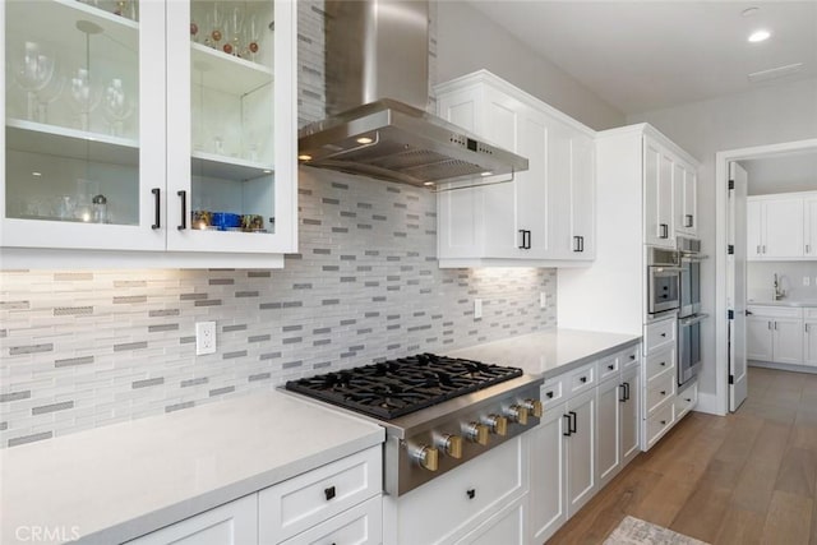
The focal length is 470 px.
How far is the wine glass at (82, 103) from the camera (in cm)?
116.4
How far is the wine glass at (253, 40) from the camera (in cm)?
152.7
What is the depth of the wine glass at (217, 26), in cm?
144.2
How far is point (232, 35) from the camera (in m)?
1.499
